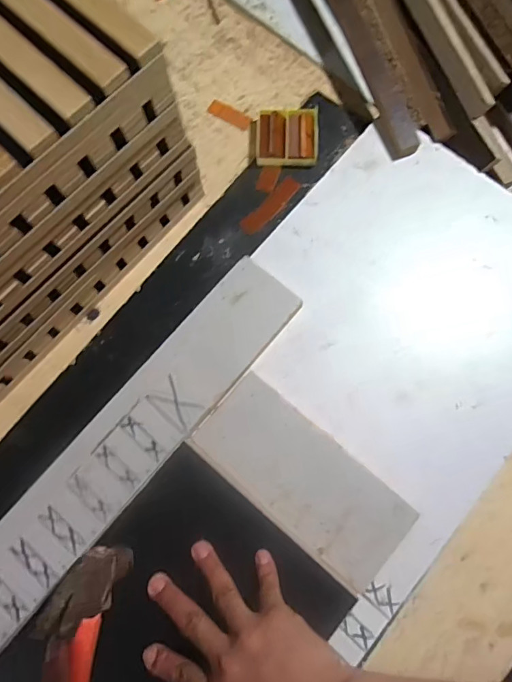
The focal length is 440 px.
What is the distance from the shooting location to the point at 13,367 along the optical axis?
416mm

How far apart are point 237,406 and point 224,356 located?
0.149 feet

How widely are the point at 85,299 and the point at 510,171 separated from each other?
1.467 feet

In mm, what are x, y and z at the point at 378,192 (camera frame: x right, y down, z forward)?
(124, -149, 444)

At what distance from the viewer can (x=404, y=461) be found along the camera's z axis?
0.396 metres

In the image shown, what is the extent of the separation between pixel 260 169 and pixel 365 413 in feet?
0.913

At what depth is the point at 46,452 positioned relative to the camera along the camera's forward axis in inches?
15.36

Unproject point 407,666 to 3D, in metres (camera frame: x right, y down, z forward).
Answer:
(0.127, 0.273, 0.370)

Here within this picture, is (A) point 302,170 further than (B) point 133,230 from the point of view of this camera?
Yes

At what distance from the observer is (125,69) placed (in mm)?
288

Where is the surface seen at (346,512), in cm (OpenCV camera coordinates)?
(7.5, 14.4, 36.9)

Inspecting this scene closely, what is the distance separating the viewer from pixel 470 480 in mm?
388

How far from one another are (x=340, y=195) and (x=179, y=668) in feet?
1.383

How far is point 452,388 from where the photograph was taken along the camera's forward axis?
404mm

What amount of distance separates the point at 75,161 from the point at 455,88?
379 millimetres

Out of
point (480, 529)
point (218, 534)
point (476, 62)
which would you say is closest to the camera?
point (218, 534)

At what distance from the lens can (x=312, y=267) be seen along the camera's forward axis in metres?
0.431

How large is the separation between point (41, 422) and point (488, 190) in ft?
1.608

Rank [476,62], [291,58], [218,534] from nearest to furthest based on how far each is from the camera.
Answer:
[218,534], [476,62], [291,58]

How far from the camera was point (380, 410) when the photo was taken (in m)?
0.406

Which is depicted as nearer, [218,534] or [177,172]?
[218,534]

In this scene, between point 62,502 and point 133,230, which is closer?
point 62,502

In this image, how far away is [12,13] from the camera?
295 mm
